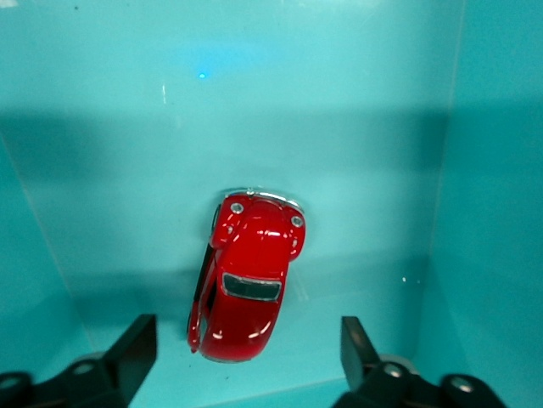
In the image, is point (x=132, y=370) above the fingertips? No.
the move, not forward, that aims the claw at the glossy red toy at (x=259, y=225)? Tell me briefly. I'd say 0.4cm to the right and 5.0cm up.
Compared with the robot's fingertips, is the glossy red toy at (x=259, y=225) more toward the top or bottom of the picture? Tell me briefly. The glossy red toy at (x=259, y=225) is closer to the top edge than the robot's fingertips.
